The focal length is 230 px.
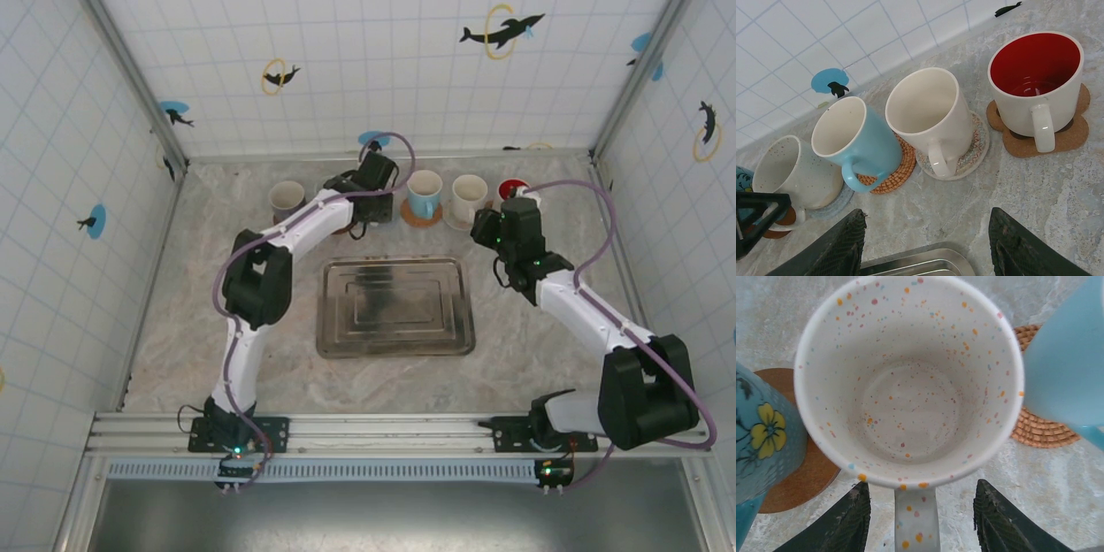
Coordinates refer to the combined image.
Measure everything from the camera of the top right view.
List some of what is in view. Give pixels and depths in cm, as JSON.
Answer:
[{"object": "white cup", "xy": [928, 115], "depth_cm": 28.9}, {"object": "grey-blue coaster", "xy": [832, 202], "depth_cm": 35.2}, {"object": "red-lined cup", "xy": [1035, 80], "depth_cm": 27.5}, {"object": "woven coaster", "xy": [894, 173], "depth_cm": 32.7}, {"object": "blue cup", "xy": [857, 144], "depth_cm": 24.5}]

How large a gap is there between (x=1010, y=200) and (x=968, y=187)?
4.9 cm

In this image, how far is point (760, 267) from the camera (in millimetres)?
362

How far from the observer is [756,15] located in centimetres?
37.4

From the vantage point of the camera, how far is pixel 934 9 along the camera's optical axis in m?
0.406

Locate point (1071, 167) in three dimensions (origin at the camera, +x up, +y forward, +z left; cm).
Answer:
(-3.0, 23.6, -15.8)

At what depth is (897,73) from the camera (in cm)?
45.1

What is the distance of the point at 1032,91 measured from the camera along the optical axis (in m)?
0.281

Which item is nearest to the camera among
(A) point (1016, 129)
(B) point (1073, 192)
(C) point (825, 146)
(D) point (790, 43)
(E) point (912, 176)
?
(B) point (1073, 192)

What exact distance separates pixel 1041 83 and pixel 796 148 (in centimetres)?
34.6

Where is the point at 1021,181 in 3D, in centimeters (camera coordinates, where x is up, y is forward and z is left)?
(-4.9, 25.1, -11.1)

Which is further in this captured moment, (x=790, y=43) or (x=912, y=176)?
(x=790, y=43)

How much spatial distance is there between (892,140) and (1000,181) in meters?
0.145

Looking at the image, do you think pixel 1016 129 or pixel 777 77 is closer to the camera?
pixel 1016 129

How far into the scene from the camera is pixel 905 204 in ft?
0.988

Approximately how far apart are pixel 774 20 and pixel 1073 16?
482mm

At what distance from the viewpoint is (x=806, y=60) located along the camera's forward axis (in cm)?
45.3

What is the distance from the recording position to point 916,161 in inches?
12.83
